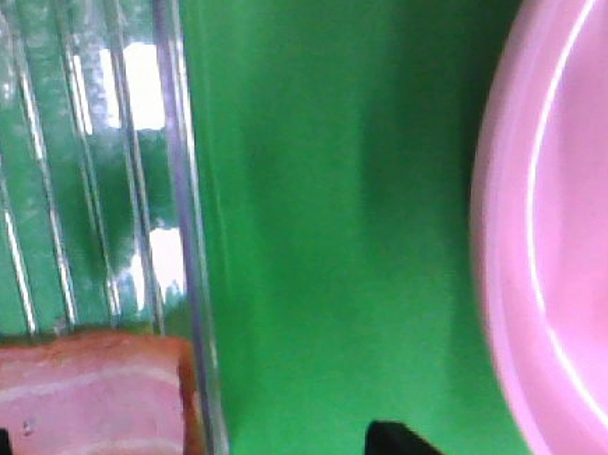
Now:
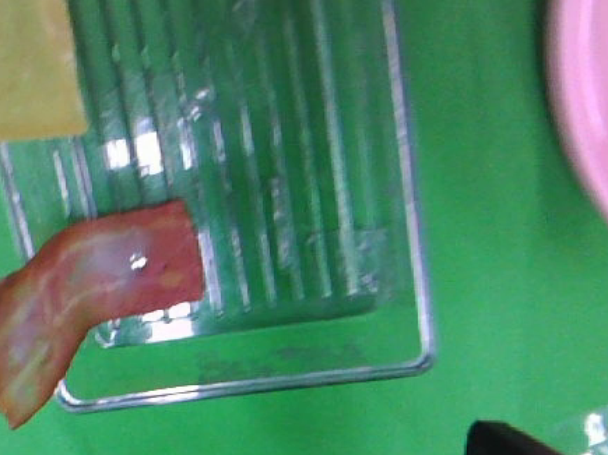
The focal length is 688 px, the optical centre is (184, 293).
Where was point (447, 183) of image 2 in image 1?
[315, 341]
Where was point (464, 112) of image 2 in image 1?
[342, 243]
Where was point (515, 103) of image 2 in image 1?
[419, 236]
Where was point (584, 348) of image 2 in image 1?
out of view
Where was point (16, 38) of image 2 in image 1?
out of view
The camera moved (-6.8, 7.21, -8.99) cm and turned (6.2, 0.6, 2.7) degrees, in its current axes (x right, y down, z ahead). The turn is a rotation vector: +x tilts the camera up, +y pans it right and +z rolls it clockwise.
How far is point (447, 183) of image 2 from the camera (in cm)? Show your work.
Same point in image 1: (315, 341)
Lens distortion: small
Without the rotation = (315, 341) rotated by (-6.2, -0.6, -2.7) degrees = (313, 410)
Disparity in y = 410 - 183 = 227 px
Pixels from centre = 410 - 293 = 117 px
Depth = (focal length × move down - pixels from centre × move ahead) / disparity = (688 × 7.21 - 117 × (-8.99)) / 227 = (4960.48 - (-1051.83)) / 227 = 6012.31 / 227 = 26.5 cm
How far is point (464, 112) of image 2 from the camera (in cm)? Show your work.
Same point in image 1: (342, 243)
Lens distortion: small
Without the rotation = (342, 243) rotated by (-6.2, -0.6, -2.7) degrees = (333, 310)
Disparity in y = 310 - 112 = 198 px
Pixels from centre = 310 - 293 = 17 px
Depth = (focal length × move down - pixels from centre × move ahead) / disparity = (688 × 7.21 - 17 × (-8.99)) / 198 = (4960.48 - (-152.83)) / 198 = 5113.31 / 198 = 25.8 cm
